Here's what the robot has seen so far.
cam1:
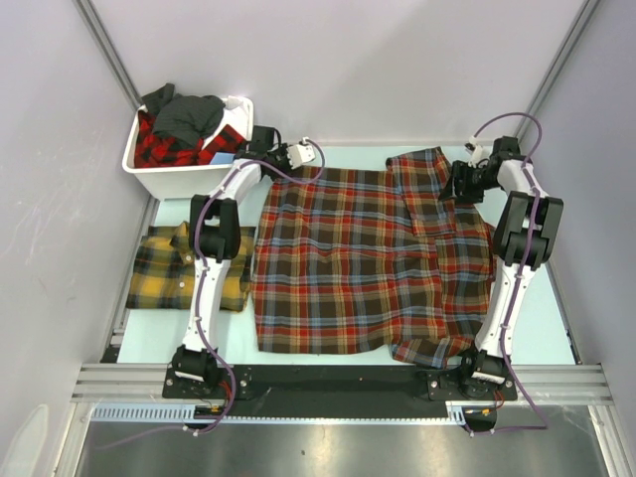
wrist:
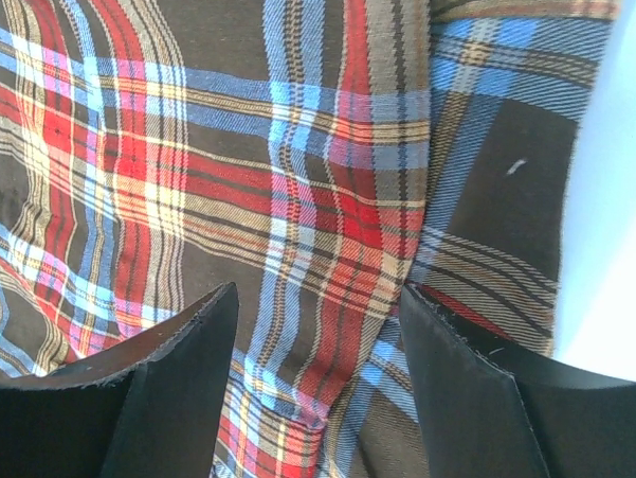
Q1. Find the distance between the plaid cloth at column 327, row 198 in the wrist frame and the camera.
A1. 14.6 centimetres

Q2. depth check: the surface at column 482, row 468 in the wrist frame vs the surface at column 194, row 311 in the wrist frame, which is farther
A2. the surface at column 194, row 311 in the wrist frame

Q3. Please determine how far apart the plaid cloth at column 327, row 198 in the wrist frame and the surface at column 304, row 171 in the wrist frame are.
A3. 1.3 centimetres

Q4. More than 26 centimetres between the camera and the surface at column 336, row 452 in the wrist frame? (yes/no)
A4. no

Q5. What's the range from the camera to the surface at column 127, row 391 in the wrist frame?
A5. 6.5 centimetres

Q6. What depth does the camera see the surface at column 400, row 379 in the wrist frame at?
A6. 15.3 centimetres

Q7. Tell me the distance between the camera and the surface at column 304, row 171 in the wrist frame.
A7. 14.7 centimetres

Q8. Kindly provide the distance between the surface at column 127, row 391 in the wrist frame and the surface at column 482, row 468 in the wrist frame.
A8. 6.2 centimetres

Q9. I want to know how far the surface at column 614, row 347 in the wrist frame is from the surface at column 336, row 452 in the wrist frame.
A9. 11.4 centimetres

